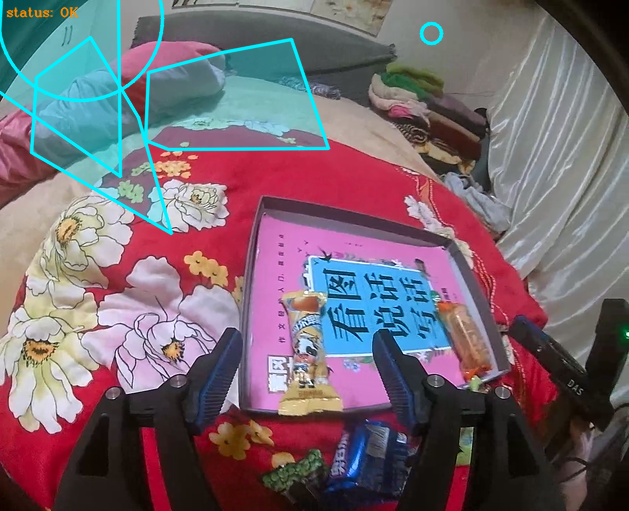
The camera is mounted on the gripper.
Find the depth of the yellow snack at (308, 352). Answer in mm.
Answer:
158
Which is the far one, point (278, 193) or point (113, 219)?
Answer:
point (278, 193)
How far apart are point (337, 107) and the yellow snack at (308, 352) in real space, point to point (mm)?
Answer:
1344
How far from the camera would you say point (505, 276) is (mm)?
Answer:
363
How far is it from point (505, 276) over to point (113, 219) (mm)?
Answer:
627
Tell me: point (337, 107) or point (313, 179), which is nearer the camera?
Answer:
point (313, 179)
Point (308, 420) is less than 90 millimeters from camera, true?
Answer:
No.
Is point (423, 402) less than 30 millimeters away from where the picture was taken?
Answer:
No.
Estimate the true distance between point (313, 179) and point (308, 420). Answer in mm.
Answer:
358
